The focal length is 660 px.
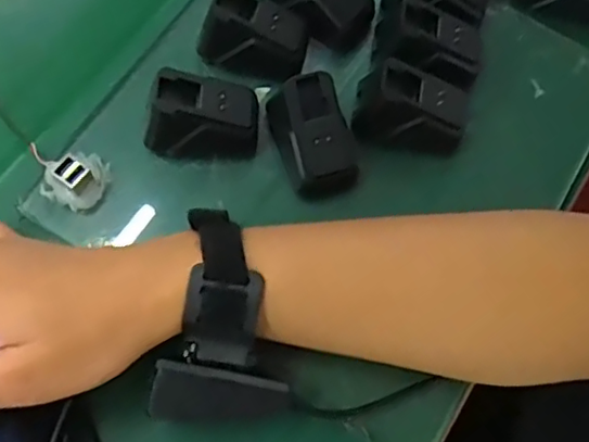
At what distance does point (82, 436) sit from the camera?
1.123ft

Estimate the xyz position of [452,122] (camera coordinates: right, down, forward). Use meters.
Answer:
(0.096, -0.060, 0.396)

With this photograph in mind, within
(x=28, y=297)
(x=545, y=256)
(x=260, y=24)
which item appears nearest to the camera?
(x=28, y=297)

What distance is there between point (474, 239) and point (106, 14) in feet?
0.944

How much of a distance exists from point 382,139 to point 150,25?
17.6 centimetres

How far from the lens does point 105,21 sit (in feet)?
1.458

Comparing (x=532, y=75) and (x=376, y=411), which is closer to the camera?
(x=376, y=411)

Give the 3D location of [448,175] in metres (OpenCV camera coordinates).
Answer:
(0.096, -0.028, 0.410)

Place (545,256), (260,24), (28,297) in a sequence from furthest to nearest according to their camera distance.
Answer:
(260,24) → (545,256) → (28,297)

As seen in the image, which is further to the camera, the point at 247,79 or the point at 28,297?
the point at 247,79

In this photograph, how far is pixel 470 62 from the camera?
40.5cm

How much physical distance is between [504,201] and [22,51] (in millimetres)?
325

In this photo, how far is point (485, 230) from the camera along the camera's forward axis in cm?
33.9

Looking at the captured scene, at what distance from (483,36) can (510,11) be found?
0.122 feet

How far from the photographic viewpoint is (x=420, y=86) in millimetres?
390

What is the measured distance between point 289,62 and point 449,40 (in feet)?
0.329

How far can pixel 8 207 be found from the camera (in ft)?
1.272

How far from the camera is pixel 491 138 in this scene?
414 mm

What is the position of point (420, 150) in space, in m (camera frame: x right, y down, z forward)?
(0.078, -0.044, 0.409)

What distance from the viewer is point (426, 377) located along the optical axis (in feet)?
1.161

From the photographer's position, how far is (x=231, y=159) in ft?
1.327

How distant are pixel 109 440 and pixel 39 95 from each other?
0.214 m

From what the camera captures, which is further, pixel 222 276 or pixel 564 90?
pixel 564 90
